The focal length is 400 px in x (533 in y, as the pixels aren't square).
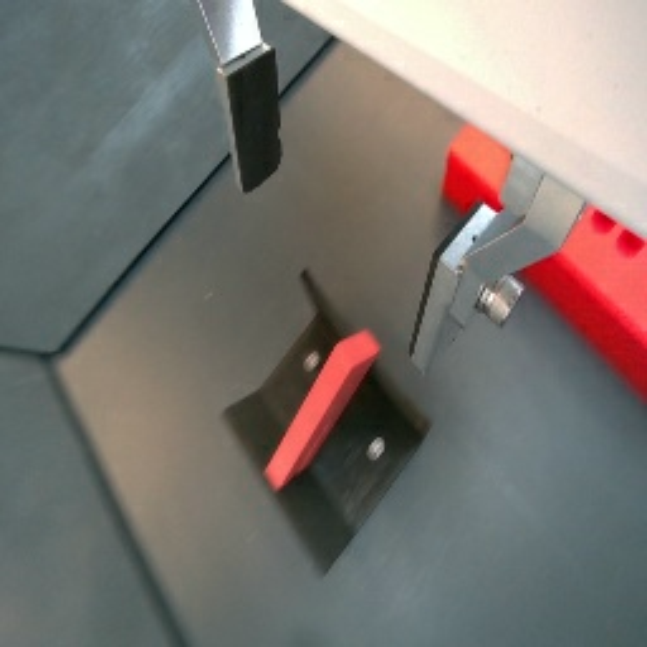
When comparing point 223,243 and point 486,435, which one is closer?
point 486,435

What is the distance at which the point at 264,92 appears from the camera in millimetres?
146

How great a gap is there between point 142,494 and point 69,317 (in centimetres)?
15.6

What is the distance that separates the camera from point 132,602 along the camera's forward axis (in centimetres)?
30.9

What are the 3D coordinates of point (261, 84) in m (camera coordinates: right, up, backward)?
(-0.020, 0.066, -0.144)

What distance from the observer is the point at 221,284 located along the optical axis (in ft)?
1.252

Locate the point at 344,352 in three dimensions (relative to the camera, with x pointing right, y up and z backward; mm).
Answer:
(18, -13, -244)

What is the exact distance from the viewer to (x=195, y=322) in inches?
14.86

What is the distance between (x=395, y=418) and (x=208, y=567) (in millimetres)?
179

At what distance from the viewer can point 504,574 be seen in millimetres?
283

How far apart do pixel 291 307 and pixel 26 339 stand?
26.2cm

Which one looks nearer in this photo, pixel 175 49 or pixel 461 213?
pixel 461 213

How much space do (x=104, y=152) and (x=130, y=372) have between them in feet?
0.523

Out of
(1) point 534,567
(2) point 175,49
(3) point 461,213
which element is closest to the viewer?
(1) point 534,567

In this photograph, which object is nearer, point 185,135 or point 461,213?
point 461,213

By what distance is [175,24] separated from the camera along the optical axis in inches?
14.62

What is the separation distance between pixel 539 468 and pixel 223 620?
10.26 inches

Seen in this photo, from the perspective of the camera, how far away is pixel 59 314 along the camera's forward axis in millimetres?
387

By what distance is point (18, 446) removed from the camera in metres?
0.341

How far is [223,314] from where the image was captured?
0.374m

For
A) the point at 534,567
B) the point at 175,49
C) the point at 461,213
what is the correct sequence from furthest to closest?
the point at 175,49
the point at 461,213
the point at 534,567

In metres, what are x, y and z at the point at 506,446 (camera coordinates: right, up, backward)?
(0.147, -0.071, -0.303)

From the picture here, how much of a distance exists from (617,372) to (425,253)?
0.162m
